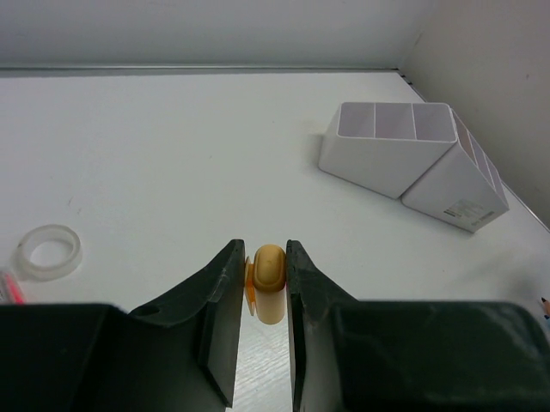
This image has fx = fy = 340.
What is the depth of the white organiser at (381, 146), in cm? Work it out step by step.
Real size ~ 17.2 cm
Edges: (321, 149), (447, 150)
Size in the image = sqrt((447 - 321)**2 + (150 - 149)**2) = 126 px
Distance = focal length * real size / size in the image = 340 * 17.2 / 126 = 46.4 cm
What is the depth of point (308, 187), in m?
0.490
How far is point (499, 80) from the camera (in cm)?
71.8
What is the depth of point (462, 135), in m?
0.507
